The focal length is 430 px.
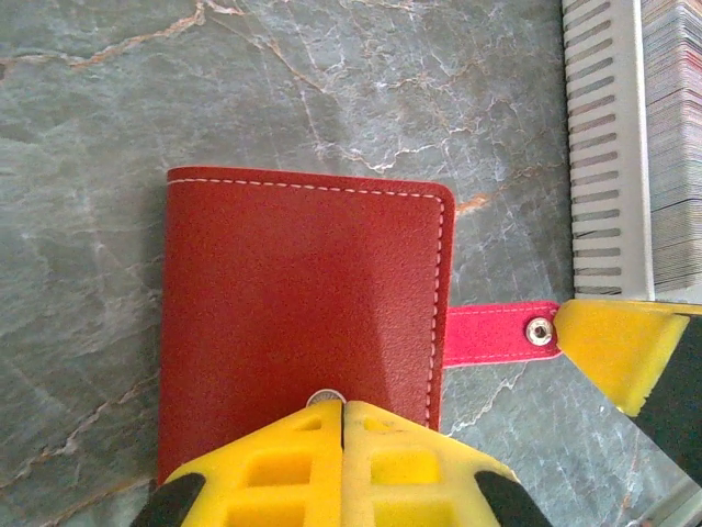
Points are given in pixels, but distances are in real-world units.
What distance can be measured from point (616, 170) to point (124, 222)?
219mm

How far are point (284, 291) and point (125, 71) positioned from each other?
0.073m

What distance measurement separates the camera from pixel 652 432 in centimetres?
12.6

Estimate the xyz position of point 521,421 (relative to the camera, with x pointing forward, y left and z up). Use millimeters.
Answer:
(203, -83, -74)

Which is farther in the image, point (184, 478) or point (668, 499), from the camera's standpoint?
point (668, 499)

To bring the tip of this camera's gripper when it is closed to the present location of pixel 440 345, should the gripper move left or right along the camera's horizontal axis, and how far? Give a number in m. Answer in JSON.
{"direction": "right", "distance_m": 0.022}

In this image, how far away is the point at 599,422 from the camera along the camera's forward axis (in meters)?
0.246

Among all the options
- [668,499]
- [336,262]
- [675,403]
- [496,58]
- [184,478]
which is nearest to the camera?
[184,478]

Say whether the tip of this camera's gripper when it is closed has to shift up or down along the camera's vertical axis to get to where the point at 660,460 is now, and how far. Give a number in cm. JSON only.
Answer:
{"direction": "down", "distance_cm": 9.9}

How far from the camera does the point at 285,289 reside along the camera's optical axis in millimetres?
91

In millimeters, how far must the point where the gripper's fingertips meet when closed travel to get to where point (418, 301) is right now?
31

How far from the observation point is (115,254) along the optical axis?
0.353ft

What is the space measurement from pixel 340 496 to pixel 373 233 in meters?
0.054

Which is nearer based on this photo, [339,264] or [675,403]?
[339,264]

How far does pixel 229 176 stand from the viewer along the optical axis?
3.62 inches

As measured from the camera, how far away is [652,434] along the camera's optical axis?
126mm

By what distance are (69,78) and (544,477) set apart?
0.249 m

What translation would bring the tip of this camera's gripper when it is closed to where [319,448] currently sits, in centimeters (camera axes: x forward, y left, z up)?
(-2.3, 0.5, 0.4)

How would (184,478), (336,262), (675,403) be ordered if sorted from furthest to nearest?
(675,403) → (336,262) → (184,478)

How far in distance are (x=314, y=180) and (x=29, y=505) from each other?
9.6cm

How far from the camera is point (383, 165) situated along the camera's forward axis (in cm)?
16.0

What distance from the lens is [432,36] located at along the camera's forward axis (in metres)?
0.180

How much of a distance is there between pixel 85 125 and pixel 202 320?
0.059 metres

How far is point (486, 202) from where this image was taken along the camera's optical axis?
0.639 feet

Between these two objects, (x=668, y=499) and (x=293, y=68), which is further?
(x=668, y=499)

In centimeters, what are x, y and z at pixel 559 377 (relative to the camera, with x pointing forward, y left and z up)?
(22.5, -11.2, -5.9)

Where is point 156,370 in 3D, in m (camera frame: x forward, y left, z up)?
(0.112, 0.049, -0.028)
